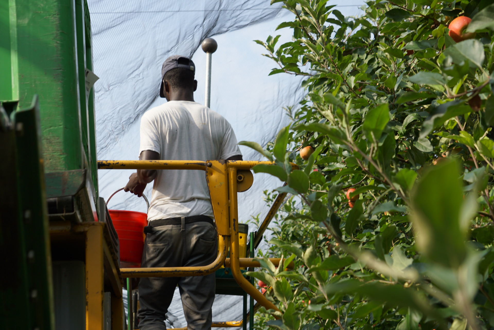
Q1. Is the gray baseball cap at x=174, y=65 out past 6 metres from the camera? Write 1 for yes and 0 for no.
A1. 0

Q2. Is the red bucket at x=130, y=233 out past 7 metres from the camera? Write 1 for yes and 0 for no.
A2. 0

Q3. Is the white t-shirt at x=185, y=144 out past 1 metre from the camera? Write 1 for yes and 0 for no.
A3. 1

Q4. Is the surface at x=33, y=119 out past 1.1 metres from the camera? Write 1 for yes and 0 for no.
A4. 1

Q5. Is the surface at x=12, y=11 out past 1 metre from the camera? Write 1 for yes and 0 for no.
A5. 1

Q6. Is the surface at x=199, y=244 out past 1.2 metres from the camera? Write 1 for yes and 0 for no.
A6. 1

